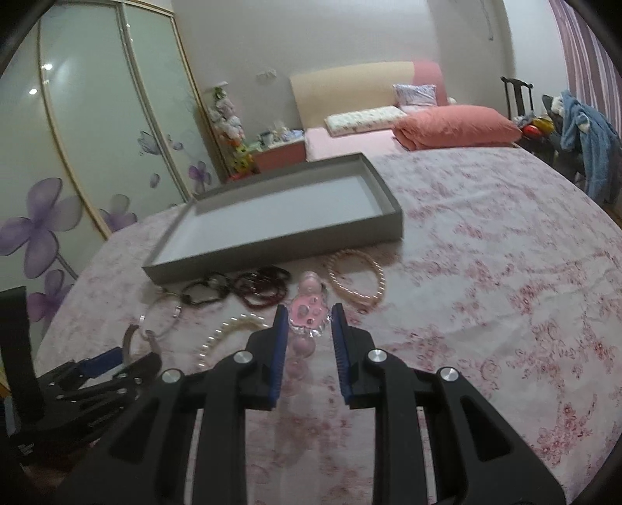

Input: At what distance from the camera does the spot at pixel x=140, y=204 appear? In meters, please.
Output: 1.103 m
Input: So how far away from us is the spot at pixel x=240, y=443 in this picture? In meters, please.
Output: 0.042 m
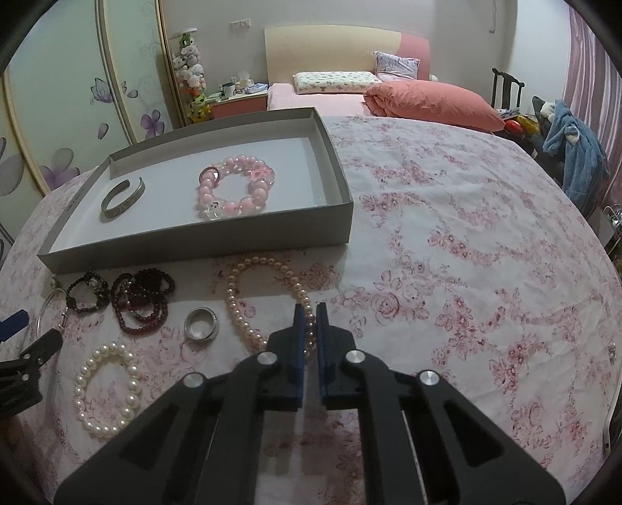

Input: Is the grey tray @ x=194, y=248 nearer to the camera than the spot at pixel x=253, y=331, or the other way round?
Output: the spot at pixel x=253, y=331
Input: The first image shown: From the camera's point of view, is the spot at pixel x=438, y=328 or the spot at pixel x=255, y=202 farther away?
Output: the spot at pixel x=255, y=202
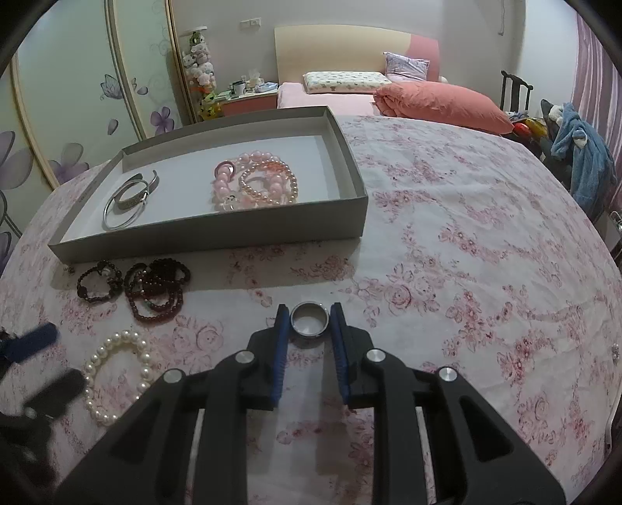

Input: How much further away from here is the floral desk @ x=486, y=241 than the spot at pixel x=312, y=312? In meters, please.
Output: 0.030 m
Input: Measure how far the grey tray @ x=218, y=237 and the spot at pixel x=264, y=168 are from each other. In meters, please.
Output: 0.091 m
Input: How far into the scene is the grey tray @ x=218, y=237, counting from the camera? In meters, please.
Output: 0.152 m
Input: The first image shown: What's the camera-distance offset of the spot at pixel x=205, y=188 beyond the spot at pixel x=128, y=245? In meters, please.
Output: 1.411 m
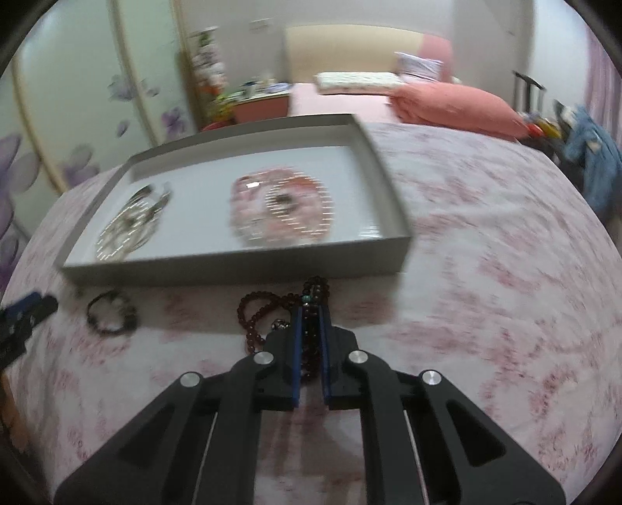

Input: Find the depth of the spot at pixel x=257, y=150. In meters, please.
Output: 0.266 m
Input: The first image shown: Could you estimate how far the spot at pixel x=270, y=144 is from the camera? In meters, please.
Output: 1.928 m
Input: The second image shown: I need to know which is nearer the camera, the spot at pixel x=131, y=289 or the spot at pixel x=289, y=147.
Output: the spot at pixel x=131, y=289
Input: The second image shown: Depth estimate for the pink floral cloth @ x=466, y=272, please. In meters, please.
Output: 0.142 m
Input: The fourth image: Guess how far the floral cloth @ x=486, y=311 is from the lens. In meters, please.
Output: 0.121 m
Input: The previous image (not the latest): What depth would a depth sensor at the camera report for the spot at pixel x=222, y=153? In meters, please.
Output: 0.262 m
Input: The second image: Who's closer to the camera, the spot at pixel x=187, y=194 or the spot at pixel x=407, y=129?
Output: the spot at pixel x=187, y=194
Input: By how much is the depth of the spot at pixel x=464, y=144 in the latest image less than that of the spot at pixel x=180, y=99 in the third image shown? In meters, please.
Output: 1.310 m
